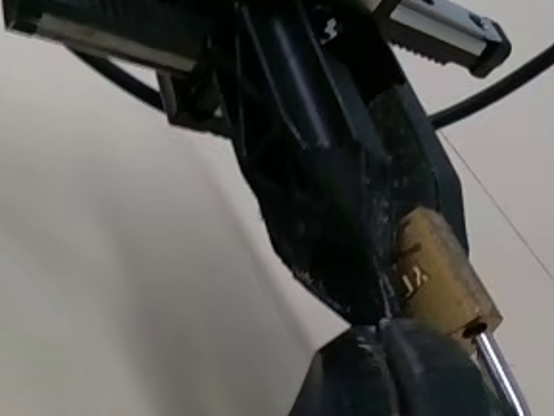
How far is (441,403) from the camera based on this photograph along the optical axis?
6.8cm

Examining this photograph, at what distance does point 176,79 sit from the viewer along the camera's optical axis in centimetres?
16.6

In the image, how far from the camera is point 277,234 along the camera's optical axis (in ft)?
0.457

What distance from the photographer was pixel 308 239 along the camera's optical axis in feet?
0.417

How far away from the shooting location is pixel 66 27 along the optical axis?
14.4 cm

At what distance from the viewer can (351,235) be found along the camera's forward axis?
119 mm

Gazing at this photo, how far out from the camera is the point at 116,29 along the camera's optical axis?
0.149 meters

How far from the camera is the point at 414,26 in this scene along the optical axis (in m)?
0.179

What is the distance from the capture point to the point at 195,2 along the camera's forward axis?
0.169 metres

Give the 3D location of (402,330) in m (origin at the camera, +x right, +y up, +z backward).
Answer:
(0.014, -0.013, -0.081)
